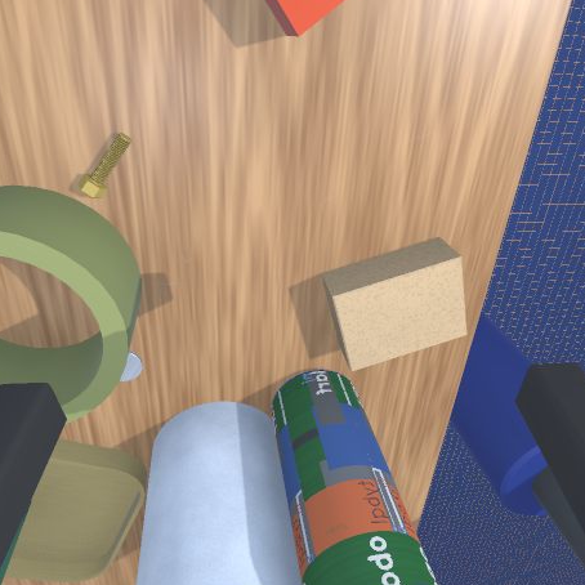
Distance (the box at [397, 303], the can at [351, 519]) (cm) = 9.9
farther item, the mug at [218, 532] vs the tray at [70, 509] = tray
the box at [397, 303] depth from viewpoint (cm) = 22.7
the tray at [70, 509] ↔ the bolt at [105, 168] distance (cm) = 22.3
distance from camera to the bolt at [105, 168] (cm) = 19.0
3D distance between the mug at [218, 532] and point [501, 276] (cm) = 127.4
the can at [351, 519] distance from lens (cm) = 18.9
